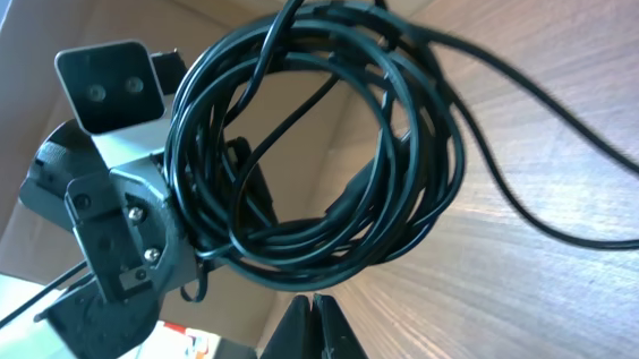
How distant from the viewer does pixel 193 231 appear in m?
0.132

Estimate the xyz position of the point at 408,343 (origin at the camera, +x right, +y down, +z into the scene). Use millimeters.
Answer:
(97, 180, 403)

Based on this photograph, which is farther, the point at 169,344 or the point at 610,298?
the point at 169,344

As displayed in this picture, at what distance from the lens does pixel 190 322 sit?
839 millimetres

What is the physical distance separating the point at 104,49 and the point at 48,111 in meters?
0.805

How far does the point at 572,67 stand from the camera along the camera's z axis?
33.2cm

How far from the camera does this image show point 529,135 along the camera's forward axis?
1.150 feet

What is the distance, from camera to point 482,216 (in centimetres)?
37.0

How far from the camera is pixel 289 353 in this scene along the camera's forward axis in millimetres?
63

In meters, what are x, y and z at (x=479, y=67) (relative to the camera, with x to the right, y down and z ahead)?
(0.201, -0.141, 0.460)

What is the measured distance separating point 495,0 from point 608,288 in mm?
388

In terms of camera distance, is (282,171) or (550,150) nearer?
(550,150)

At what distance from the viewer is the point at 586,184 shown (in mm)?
283

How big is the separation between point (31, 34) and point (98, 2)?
0.158 meters

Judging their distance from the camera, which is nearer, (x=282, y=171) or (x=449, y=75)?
(x=449, y=75)

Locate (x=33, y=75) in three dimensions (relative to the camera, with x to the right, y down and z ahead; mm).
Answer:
(-630, -230, 792)

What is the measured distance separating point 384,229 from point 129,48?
158 mm

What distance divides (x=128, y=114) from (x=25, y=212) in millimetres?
843

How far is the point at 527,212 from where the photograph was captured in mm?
318

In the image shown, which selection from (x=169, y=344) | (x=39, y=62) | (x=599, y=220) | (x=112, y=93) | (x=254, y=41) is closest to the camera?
(x=254, y=41)

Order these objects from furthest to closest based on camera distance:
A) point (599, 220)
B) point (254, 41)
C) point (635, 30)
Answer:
point (635, 30) > point (599, 220) > point (254, 41)

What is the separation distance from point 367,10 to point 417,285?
37.4cm

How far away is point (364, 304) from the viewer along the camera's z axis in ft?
1.687
